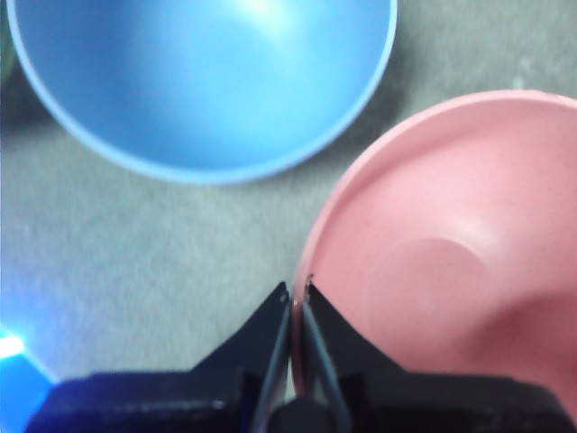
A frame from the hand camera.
The depth of the spot at pixel (x=211, y=204) is 9 inches.
From the viewpoint of this photo, the blue bowl near (x=199, y=81) is 9 inches away.
The distance between the camera and the spot at pixel (x=421, y=348) comes out to 7 inches.
